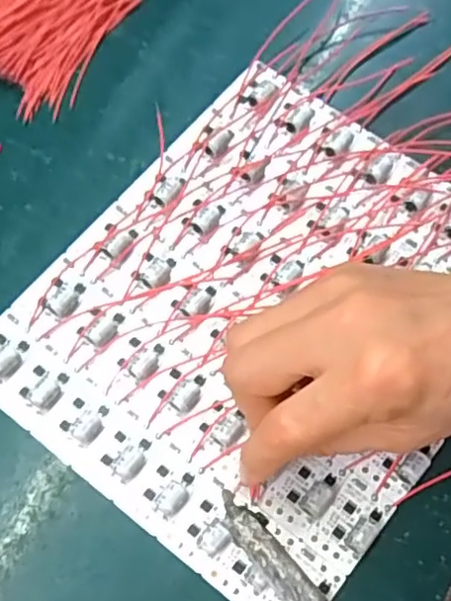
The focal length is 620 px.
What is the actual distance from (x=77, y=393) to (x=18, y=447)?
0.120 feet

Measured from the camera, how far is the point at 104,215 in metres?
0.33

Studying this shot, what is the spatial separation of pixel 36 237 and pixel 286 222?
0.13 m

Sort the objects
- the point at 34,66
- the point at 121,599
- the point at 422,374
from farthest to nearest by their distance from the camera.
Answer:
the point at 34,66
the point at 121,599
the point at 422,374

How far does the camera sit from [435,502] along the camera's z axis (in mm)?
276

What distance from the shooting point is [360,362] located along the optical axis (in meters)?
0.21

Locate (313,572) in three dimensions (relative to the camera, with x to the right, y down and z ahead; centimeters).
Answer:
(3.9, 12.0, 25.9)

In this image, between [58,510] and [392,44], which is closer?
[58,510]

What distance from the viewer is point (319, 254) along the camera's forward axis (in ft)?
1.08

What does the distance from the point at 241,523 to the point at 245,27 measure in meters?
0.30

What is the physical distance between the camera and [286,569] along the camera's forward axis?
203 mm

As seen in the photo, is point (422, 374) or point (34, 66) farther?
point (34, 66)

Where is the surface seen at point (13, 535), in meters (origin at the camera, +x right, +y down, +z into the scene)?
(-0.094, 0.103, 0.258)

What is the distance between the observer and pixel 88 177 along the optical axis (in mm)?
347

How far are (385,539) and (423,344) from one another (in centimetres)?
10.6

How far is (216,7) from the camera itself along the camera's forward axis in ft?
1.33

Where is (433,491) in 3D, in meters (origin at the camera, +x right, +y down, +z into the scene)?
(0.095, 0.088, 0.278)

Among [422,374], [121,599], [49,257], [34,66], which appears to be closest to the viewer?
[422,374]

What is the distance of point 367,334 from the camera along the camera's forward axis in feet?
0.70

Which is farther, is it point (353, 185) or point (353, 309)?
point (353, 185)

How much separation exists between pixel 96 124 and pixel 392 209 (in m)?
0.17

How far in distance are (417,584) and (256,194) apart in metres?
0.21

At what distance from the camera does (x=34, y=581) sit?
0.817ft
